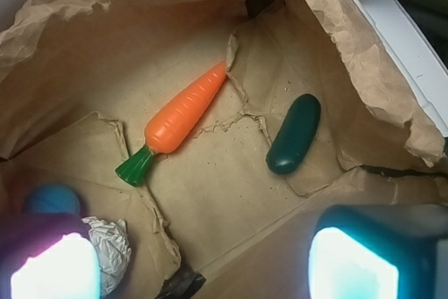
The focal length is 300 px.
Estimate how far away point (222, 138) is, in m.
0.23
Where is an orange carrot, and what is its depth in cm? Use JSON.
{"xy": [185, 108], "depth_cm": 21.8}
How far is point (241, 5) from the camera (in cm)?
23.0
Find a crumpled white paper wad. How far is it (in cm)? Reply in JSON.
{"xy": [110, 236], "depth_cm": 19.2}
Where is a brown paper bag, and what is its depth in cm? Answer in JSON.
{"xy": [99, 9], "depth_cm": 15.8}
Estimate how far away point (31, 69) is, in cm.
18.1
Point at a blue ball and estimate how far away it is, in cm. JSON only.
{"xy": [52, 198], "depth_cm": 19.9}
